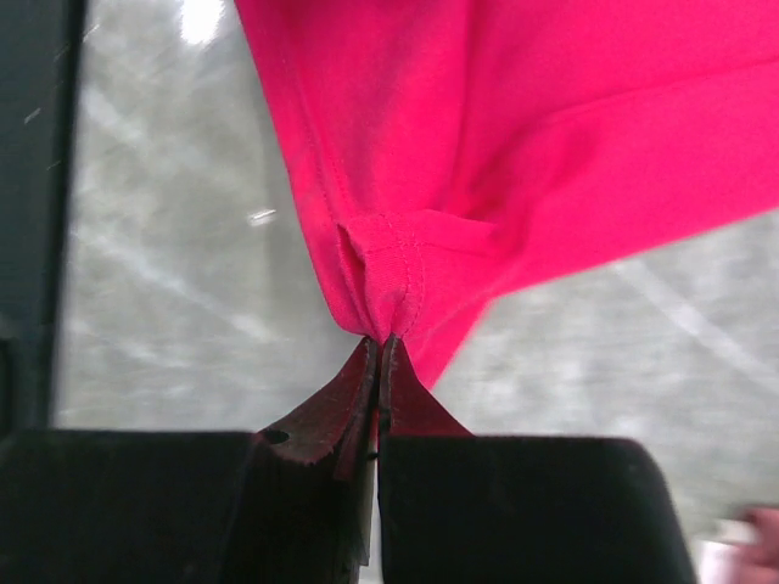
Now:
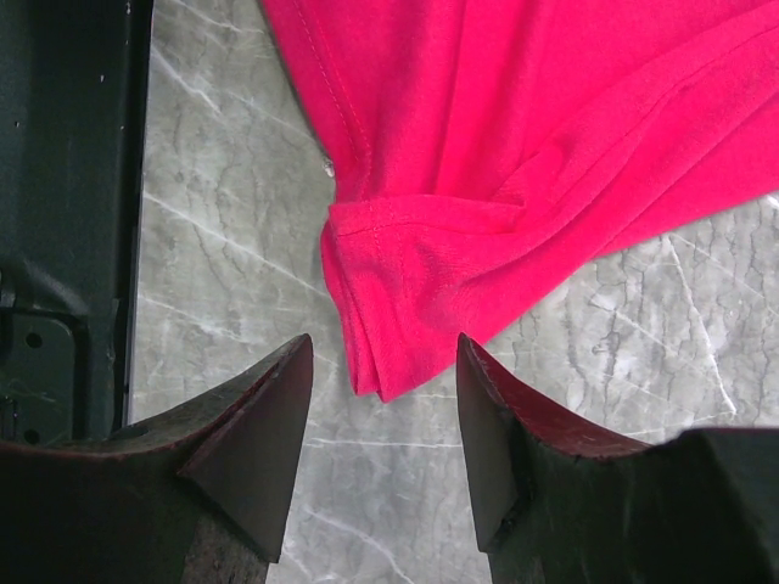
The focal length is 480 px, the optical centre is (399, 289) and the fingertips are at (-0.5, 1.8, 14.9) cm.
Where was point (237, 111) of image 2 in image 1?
[169, 160]
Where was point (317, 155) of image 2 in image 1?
[244, 206]
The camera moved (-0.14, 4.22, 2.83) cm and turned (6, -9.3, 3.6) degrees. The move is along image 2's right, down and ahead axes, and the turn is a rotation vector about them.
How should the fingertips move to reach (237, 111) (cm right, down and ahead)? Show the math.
Match in image 1: (169, 160)
Lens distortion: small
Without the rotation = (169, 160) rotated by (-6, 9.3, -3.6) degrees = (257, 230)
Parallax in y = 230 - 111 = 119 px
Pixels from centre = 230 - 289 = -59 px
Depth = (focal length · move down - pixels from centre · move ahead) / parallax = (480 · 4.22 - (-59) · 2.83) / 119 = (2025.6 - (-166.97)) / 119 = 2192.57 / 119 = 18.4 cm
Right of the camera = (x - centre x) · depth / focal length = (237 - 399) · 18.4 / 480 = -6.2 cm
Down from the camera = (y - centre y) · depth / focal length = (111 - 289) · 18.4 / 480 = -6.8 cm
From the fingertips = (right, down, depth) - fingertips = (-6.2, -6.8, 18.4) - (-0.5, 1.8, 14.9) = (-5.7, -8.6, 3.5) cm
Between the fingers? no
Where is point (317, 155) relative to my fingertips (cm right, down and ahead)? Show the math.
Match in image 1: (244, 206)
Lens distortion: small
Without the rotation = (244, 206) rotated by (-6, 9.3, -3.6) degrees = (325, 266)
Parallax in y = 266 - 155 = 111 px
Pixels from centre = 266 - 289 = -23 px
Depth = (focal length · move down - pixels from centre · move ahead) / parallax = (480 · 4.22 - (-23) · 2.83) / 111 = (2025.6 - (-65.09)) / 111 = 2090.69 / 111 = 18.8 cm
Right of the camera = (x - centre x) · depth / focal length = (317 - 399) · 18.8 / 480 = -3.2 cm
Down from the camera = (y - centre y) · depth / focal length = (155 - 289) · 18.8 / 480 = -5.2 cm
From the fingertips = (right, down, depth) - fingertips = (-3.2, -5.2, 18.8) - (-0.5, 1.8, 14.9) = (-2.7, -7.0, 3.9) cm
Between the fingers? no
